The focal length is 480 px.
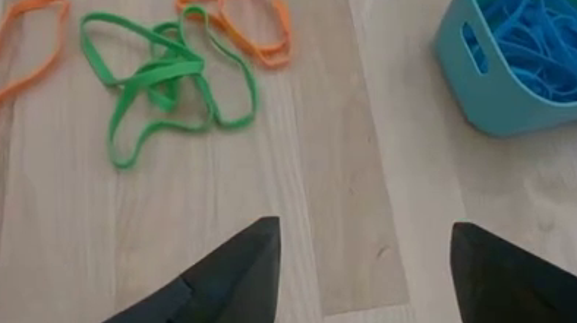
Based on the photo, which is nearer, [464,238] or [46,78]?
[464,238]

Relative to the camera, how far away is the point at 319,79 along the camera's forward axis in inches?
11.07

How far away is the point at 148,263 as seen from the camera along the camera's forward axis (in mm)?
222

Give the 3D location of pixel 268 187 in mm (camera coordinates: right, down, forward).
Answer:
(-10, 14, 249)

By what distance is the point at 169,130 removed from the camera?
0.249 m

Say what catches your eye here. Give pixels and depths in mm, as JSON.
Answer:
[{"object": "teal basket", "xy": [566, 37], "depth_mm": 300}]

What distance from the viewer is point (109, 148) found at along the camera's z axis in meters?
0.238

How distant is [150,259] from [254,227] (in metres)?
0.139

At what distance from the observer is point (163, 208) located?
23.3cm

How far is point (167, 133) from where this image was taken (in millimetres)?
249

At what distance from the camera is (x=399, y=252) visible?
0.819ft

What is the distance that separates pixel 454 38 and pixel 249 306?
0.244 m

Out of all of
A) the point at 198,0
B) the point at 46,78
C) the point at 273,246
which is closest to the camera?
the point at 273,246

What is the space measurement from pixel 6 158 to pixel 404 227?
19.9 cm

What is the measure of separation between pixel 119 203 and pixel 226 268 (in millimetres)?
167

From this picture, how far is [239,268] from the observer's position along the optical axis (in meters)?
0.078

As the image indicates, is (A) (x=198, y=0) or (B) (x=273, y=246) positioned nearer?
(B) (x=273, y=246)

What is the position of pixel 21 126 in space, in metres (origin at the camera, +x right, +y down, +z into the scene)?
(-0.127, -0.017, 0.235)
